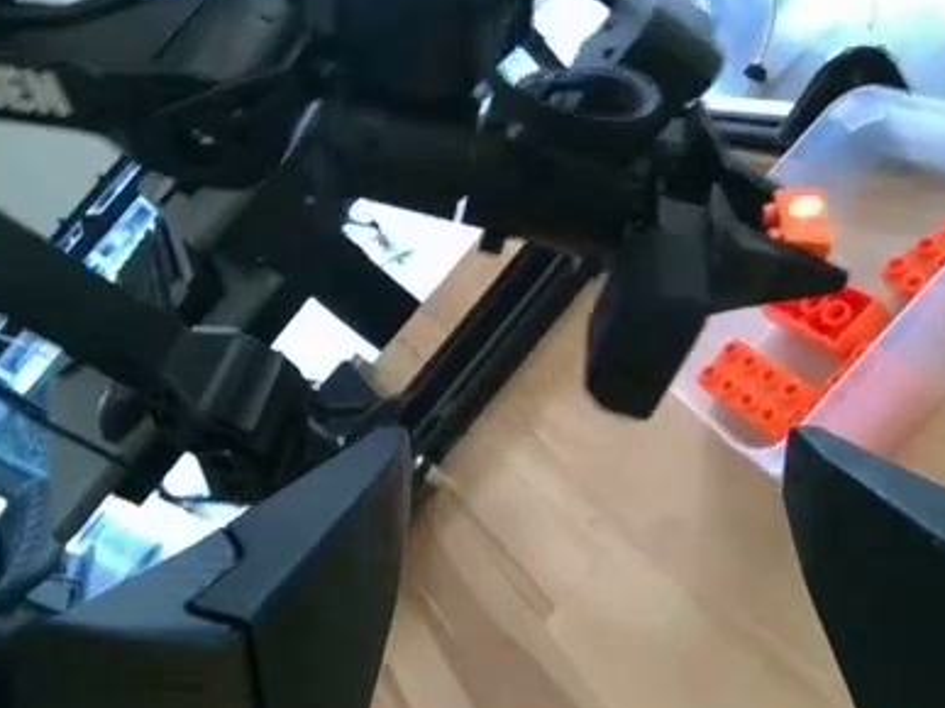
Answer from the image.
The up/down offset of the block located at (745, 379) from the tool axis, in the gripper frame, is 0.112 m down.
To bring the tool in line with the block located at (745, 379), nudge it right.
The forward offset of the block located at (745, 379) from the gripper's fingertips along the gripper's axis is 0.272 m.
